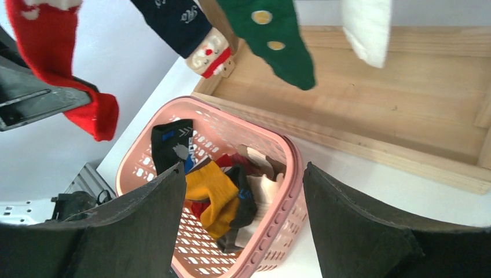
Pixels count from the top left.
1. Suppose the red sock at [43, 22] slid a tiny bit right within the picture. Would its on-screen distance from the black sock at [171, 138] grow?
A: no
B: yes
A
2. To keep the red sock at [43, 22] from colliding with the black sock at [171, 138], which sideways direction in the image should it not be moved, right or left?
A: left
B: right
B
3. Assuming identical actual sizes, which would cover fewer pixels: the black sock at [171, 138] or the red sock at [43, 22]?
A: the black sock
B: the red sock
A
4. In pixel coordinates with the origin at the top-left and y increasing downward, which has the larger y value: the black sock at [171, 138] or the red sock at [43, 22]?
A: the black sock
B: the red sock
A
